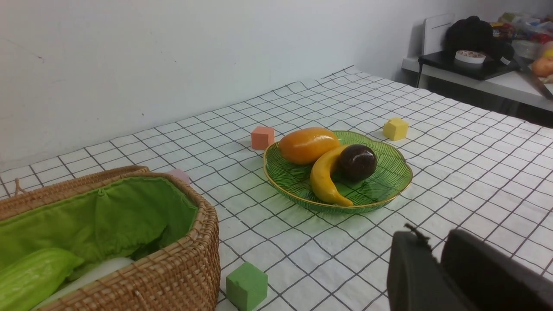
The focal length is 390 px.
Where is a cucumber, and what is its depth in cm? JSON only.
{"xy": [33, 277], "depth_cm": 36.5}
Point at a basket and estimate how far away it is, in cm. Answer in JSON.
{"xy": [170, 282], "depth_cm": 34.6}
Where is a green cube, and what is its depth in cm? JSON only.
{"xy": [246, 279], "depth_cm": 42.2}
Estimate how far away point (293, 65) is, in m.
1.00
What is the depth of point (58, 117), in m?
0.70
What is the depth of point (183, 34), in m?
0.77
